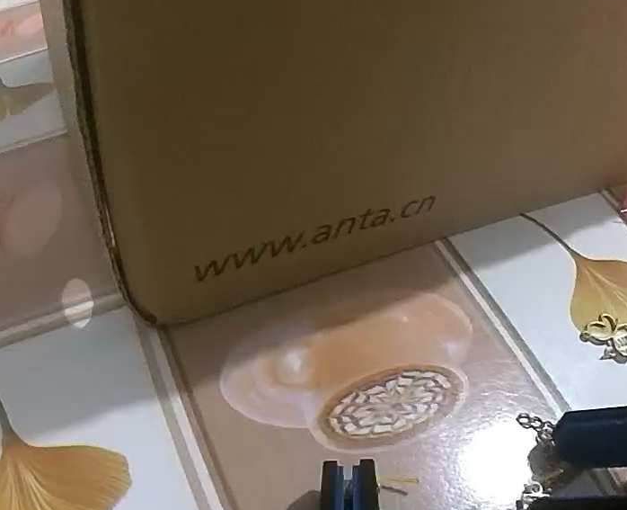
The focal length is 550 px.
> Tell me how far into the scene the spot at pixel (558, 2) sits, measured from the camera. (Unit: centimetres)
Approximately 12.3 centimetres.
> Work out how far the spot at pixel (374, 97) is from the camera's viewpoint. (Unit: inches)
The depth is 4.9 inches.
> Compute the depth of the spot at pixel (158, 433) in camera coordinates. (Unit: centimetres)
I'd say 13.3 centimetres.
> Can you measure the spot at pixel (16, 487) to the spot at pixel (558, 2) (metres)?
My estimate is 0.185 metres.
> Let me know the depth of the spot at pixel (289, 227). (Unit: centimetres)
14.6 centimetres, roughly.
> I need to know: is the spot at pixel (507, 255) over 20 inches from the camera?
no
